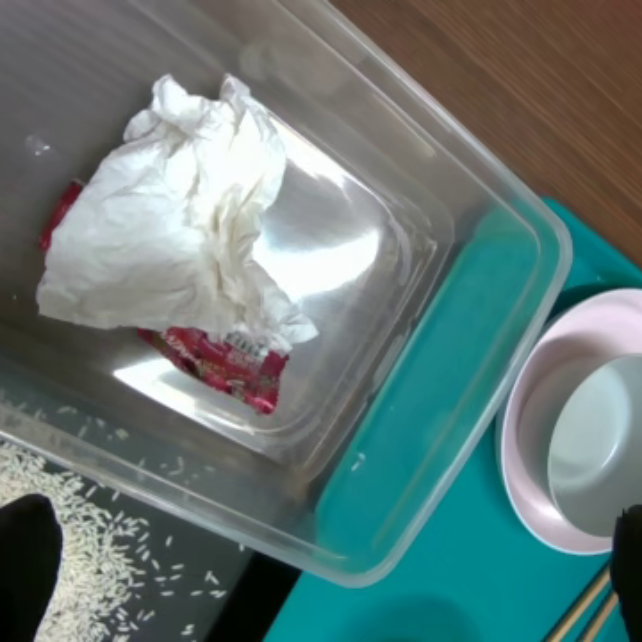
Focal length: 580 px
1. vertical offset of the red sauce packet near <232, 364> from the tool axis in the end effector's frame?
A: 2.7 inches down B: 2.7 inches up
A: 2.7 inches down
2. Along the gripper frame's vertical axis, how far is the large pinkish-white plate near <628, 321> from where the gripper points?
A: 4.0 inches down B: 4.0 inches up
A: 4.0 inches down
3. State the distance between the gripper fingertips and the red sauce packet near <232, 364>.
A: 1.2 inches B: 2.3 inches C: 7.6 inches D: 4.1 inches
C: 7.6 inches
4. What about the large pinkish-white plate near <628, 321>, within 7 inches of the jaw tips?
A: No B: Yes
A: No
